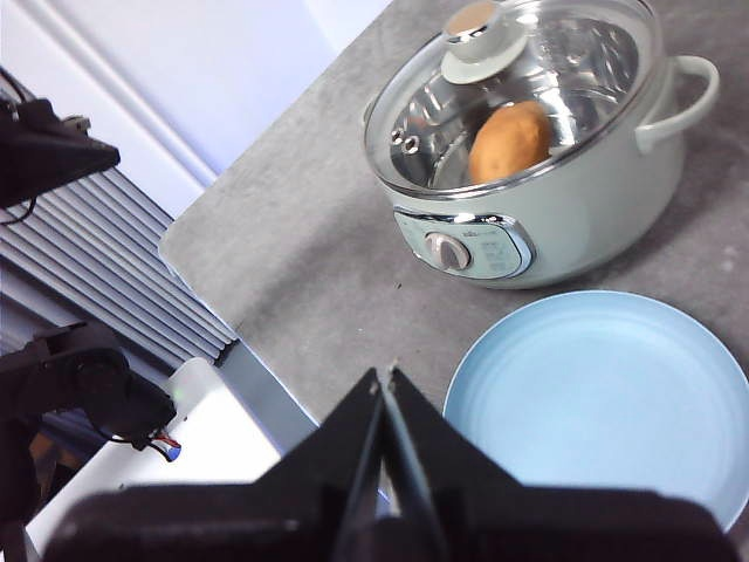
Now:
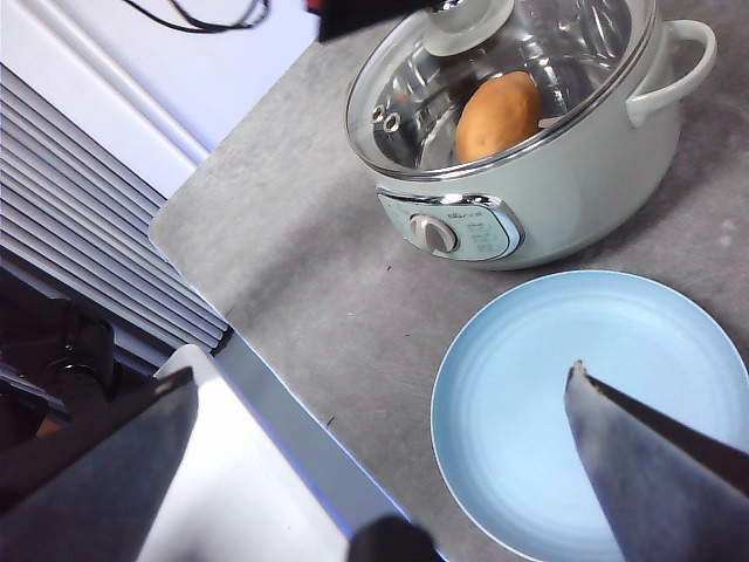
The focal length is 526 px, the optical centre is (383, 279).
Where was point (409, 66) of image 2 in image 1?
[425, 91]
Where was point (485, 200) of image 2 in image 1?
[499, 220]
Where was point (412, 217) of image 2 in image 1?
[427, 234]
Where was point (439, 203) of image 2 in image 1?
[454, 221]
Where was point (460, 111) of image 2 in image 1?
[473, 137]
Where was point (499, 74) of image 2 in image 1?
[510, 103]
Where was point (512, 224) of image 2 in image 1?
[524, 243]
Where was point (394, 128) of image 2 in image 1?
[413, 149]
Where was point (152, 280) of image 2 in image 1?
[153, 297]
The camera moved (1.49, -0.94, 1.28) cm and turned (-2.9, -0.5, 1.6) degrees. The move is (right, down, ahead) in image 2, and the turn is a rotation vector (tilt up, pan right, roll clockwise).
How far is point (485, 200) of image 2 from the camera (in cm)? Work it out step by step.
Same point in image 1: (499, 220)
Lens distortion: small
Without the rotation = (499, 220) rotated by (2.9, 0.5, -1.6) degrees = (503, 189)
Shift in x = 503 − 485 = 18 px
Pixels from centre = 503 − 383 = 120 px
Depth = (focal length × move right − pixels from centre × move ahead) / shift = (526 × 1.49 − 120 × 1.28) / 18 = (783.74 − 153.6) / 18 = 630.14 / 18 = 35.0 cm
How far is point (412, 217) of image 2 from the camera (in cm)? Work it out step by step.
Same point in image 1: (427, 234)
Lens distortion: small
Without the rotation = (427, 234) rotated by (2.9, 0.5, -1.6) degrees = (430, 206)
Shift in x = 430 − 412 = 18 px
Pixels from centre = 430 − 383 = 47 px
Depth = (focal length × move right − pixels from centre × move ahead) / shift = (526 × 1.49 − 47 × 1.28) / 18 = (783.74 − 60.16) / 18 = 723.58 / 18 = 40.2 cm
